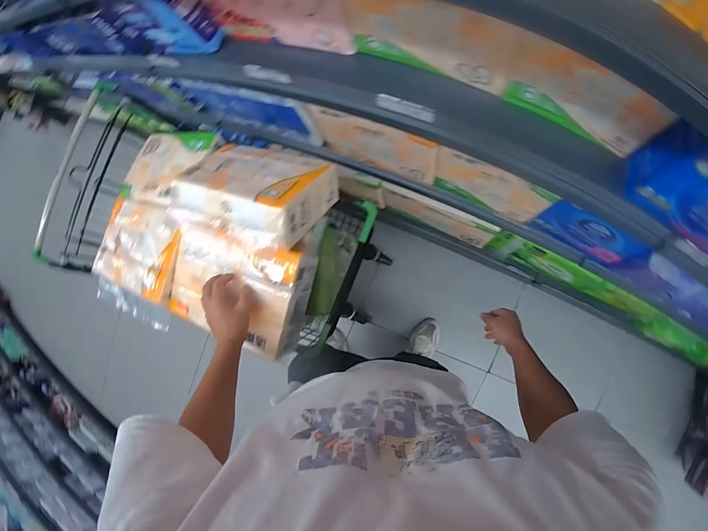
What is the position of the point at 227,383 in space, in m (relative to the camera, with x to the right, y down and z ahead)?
(-0.183, 0.171, 0.475)

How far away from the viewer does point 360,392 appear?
37.9cm

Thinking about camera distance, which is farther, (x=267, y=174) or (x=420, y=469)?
(x=267, y=174)

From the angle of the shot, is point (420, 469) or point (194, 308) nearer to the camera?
point (420, 469)

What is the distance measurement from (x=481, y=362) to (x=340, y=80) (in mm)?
1210

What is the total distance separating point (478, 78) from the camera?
527 mm

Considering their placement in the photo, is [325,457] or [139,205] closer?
[325,457]

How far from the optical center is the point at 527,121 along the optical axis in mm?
534

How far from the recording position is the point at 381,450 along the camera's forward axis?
276 millimetres

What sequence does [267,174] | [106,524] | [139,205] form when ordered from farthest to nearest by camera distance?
[139,205] → [267,174] → [106,524]

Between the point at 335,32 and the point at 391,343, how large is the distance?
1.133 metres

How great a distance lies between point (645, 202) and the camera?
1.493 ft

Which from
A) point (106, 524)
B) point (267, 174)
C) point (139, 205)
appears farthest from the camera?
point (139, 205)

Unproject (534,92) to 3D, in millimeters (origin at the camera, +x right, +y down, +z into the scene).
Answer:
(307, -293, 499)

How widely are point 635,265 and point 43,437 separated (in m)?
2.482

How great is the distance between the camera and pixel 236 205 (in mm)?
578

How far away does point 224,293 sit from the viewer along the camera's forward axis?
0.577 m

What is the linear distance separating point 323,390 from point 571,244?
0.765 metres

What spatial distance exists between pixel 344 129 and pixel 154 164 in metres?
0.479

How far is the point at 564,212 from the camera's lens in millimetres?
697

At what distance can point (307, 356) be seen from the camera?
75.9cm

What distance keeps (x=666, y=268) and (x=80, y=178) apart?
4.595 feet

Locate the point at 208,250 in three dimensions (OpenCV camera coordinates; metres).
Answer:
(-0.283, -0.030, 0.660)
